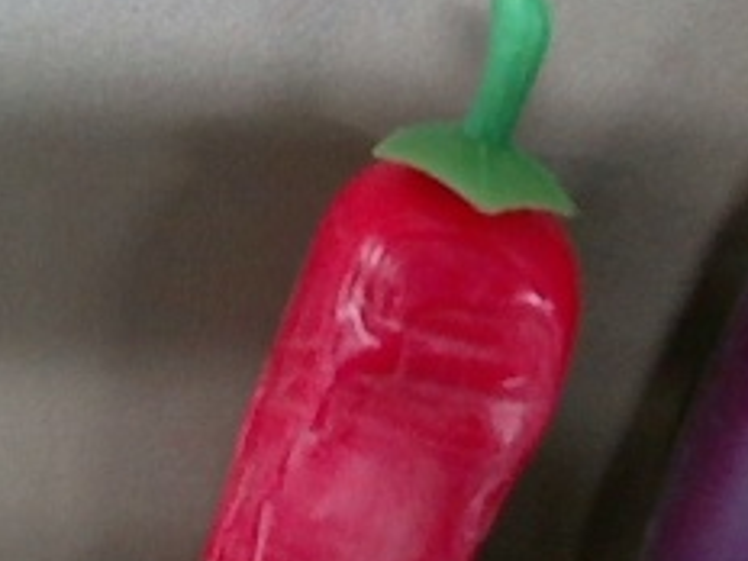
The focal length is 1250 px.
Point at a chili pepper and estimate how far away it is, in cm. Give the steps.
Pixel: (404, 404)
Edge pixels: (232, 464), (473, 557)
Apparent size = sqrt((473 - 232)**2 + (557 - 464)**2) = 258 px
True size ~ 2.9 cm
Depth = focal length * true size / apparent size = 1250 * 2.9 / 258 = 14.1 cm
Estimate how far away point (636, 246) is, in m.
0.154
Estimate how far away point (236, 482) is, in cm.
14.1
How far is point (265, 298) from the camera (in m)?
0.149
